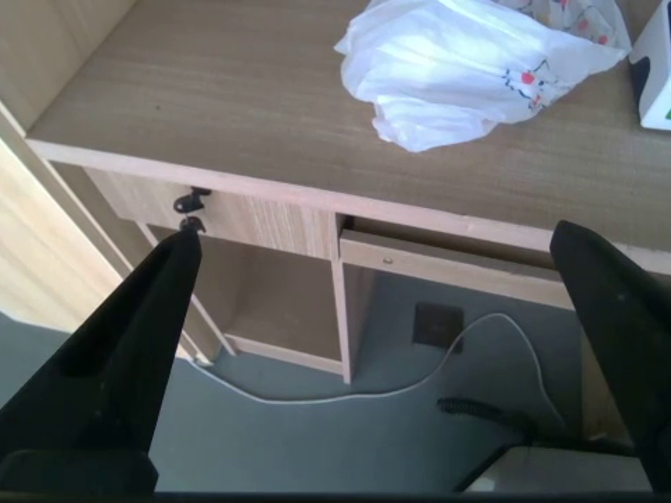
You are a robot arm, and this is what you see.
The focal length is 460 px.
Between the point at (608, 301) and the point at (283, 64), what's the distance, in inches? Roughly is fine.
19
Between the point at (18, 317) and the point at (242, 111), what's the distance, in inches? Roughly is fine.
35
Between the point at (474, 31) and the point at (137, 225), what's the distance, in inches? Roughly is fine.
21
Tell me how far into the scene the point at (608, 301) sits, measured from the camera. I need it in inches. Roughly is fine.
4
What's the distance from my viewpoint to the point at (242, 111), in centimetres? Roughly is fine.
48
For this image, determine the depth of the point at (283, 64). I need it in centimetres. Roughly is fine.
52
